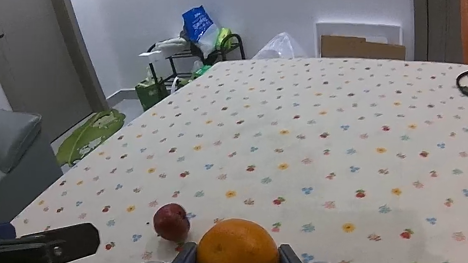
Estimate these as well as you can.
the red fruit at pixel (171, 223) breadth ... 23 mm
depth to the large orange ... 121 mm
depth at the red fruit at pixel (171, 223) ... 192 mm
